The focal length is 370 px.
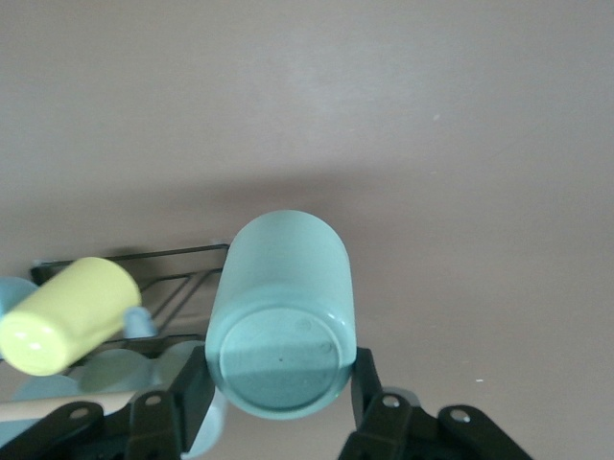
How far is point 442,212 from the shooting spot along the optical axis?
405 mm

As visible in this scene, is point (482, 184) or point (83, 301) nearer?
point (83, 301)

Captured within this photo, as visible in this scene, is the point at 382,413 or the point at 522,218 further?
the point at 522,218

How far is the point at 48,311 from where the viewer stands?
0.276m

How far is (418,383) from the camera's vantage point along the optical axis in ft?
1.511

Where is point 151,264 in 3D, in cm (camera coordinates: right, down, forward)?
(-17.9, 3.8, 41.9)

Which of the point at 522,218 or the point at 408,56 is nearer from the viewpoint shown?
the point at 408,56

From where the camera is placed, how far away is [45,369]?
28.1 centimetres

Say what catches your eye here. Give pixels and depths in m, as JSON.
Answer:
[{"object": "cup", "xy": [283, 288], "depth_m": 0.134}]

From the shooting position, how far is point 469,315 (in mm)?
437

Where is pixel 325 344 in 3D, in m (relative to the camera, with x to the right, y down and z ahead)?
(0.006, 0.041, 0.135)

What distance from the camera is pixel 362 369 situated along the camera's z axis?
135 mm

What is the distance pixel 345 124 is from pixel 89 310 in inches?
11.39

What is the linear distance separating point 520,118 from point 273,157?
25.8cm

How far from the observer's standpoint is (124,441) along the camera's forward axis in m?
0.103

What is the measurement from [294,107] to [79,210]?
26.0cm

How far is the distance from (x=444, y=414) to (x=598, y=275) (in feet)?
1.416

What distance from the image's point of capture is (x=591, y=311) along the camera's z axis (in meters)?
0.435
